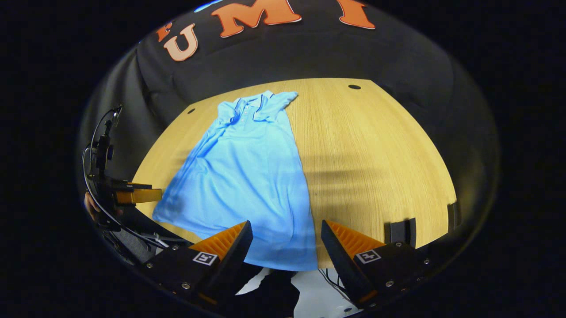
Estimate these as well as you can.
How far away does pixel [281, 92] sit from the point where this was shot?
45.7 cm.

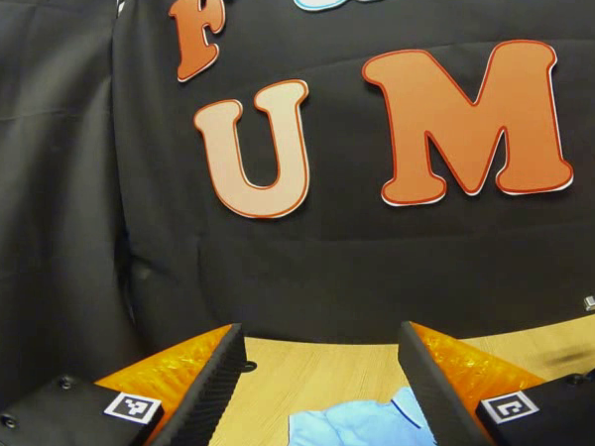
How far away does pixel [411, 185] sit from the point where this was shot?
54.6 cm.

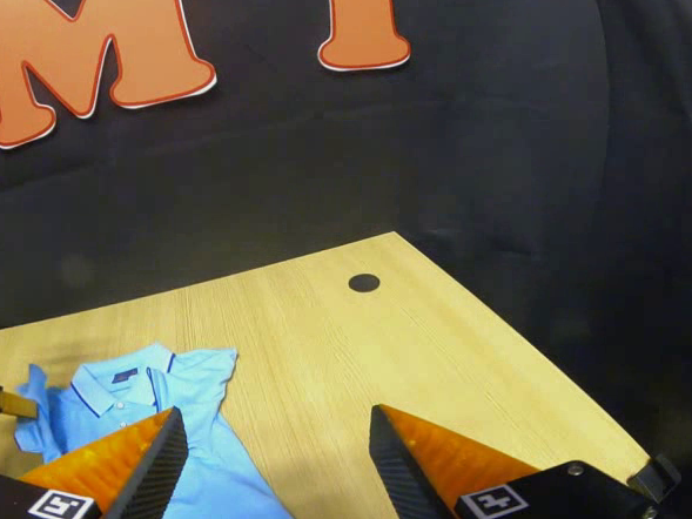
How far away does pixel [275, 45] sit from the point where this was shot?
45.0 cm.

